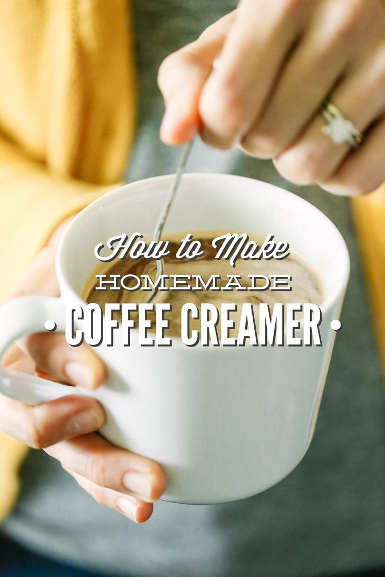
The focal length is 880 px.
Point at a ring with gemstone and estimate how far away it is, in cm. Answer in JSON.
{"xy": [340, 126], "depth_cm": 26.2}
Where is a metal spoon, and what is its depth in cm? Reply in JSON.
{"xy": [167, 211], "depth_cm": 27.8}
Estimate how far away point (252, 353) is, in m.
0.247
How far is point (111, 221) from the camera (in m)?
0.310
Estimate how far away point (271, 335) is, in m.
0.251
